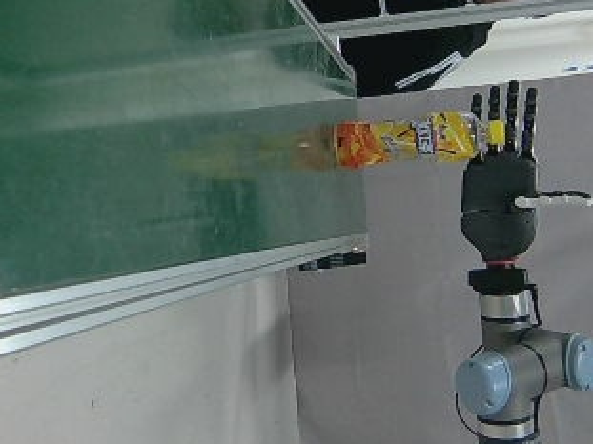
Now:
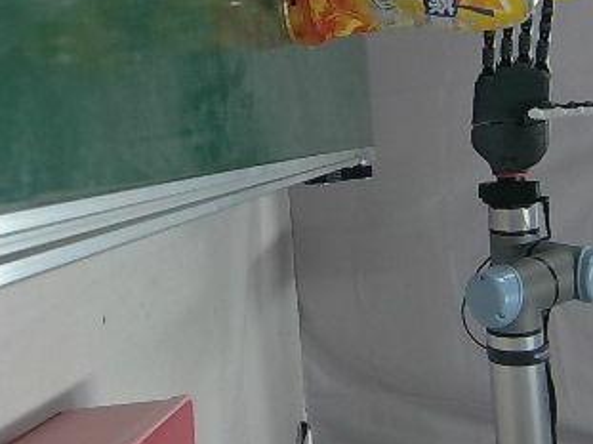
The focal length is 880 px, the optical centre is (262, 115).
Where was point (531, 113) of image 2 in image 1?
[517, 201]
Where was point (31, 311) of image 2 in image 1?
[20, 394]
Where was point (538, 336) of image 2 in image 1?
[528, 424]
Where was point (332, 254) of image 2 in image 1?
[330, 340]
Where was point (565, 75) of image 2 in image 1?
[554, 163]
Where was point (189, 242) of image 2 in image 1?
[181, 328]
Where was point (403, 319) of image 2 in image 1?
[400, 406]
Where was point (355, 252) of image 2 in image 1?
[352, 338]
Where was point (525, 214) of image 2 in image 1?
[515, 301]
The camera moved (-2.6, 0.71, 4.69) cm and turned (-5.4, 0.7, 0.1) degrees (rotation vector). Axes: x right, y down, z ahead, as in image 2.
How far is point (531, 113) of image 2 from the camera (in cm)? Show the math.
Same point in image 1: (517, 201)
Lens distortion: small
Corrected for the turn = (517, 201) rotated by (5.4, -0.7, -0.1) degrees = (504, 117)
Parallax in x = 504 - 531 = -27 px
Pixels from centre = 504 - 262 = 242 px
Depth = (focal length * move right - pixels from centre * move ahead) / parallax = (880 * (-2.6) - 242 * 4.69) / (-27) = (-2288 - 1134.98) / (-27) = -3422.98 / (-27) = 126.8 cm
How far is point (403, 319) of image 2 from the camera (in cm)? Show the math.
Same point in image 1: (400, 406)
Lens distortion: small
Corrected for the turn = (400, 406) rotated by (5.4, -0.7, -0.1) degrees = (386, 316)
Parallax in x = 386 - 403 = -17 px
Pixels from centre = 386 - 262 = 124 px
Depth = (focal length * move right - pixels from centre * move ahead) / parallax = (880 * (-2.6) - 124 * 4.69) / (-17) = (-2288 - 581.56) / (-17) = -2869.56 / (-17) = 168.8 cm
